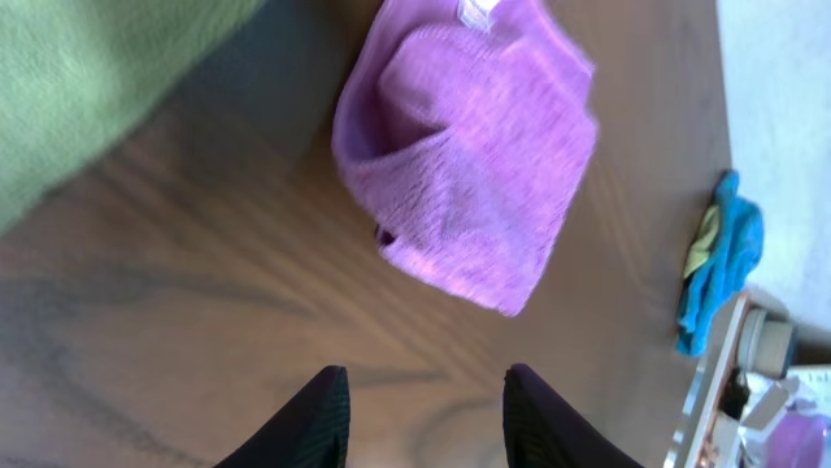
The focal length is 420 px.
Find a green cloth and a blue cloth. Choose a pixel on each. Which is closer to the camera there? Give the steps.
Green cloth: at (96, 53), depth ≈ 8.2 cm
Blue cloth: at (717, 280), depth ≈ 61.0 cm
Compare the depths: 8.2 < 61.0
Closer: green cloth
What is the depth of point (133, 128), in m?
0.130
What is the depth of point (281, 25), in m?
0.154
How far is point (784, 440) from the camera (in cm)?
121.7
